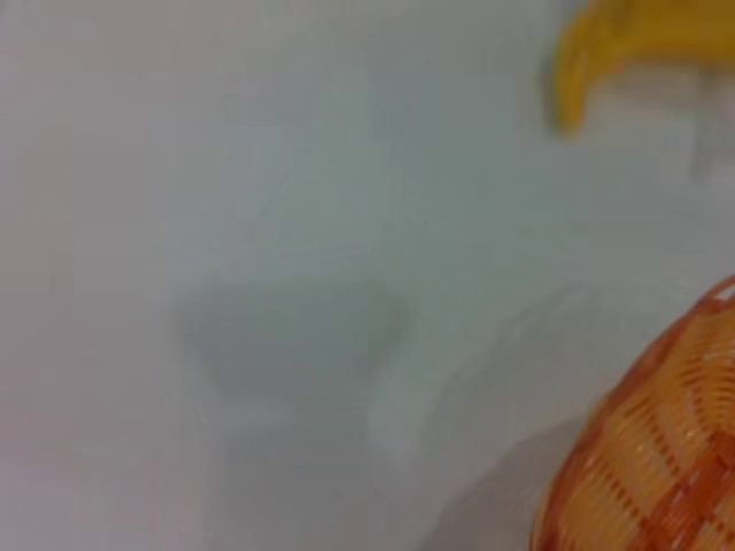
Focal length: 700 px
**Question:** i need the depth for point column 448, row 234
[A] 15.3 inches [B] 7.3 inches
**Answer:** A

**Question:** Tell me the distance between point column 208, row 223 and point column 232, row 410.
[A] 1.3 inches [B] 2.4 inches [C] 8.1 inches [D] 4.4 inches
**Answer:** D

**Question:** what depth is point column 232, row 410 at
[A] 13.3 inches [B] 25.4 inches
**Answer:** A

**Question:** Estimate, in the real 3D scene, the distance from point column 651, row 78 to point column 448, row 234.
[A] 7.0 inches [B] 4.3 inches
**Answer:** A

